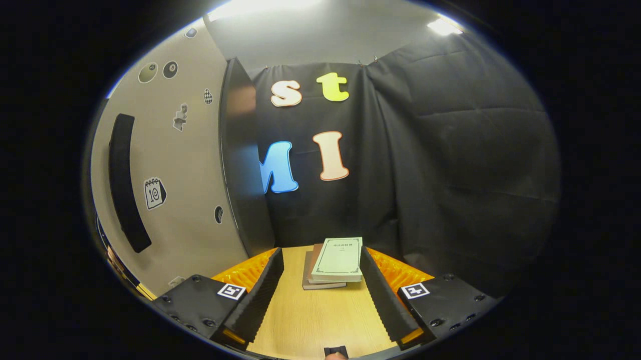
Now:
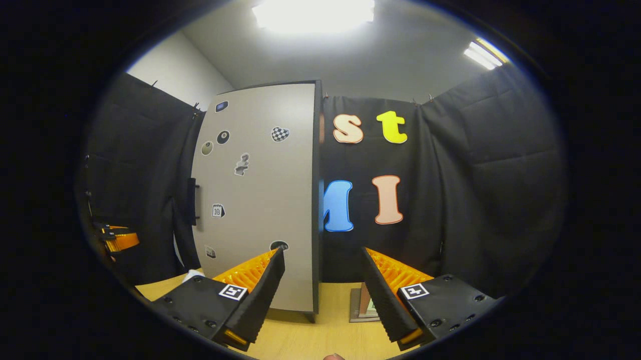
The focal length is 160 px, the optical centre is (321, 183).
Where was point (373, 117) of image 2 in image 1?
[313, 80]
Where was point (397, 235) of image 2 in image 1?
[345, 191]
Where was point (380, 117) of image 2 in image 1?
[320, 79]
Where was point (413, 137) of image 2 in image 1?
[356, 94]
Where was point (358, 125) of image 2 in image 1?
[297, 88]
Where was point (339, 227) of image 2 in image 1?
[284, 187]
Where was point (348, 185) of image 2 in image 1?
[288, 145]
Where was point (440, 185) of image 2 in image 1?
[387, 139]
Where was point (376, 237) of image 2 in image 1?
[324, 195]
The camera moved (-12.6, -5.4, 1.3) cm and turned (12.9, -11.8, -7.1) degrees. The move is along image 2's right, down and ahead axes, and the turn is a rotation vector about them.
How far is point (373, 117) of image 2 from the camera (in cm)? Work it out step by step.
In image 1: (313, 80)
Lens distortion: too large to triangulate
Depth by eye ≈ 87.0 cm
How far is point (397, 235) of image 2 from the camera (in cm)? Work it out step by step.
In image 1: (345, 191)
Lens distortion: too large to triangulate
Depth by eye ≈ 75.1 cm
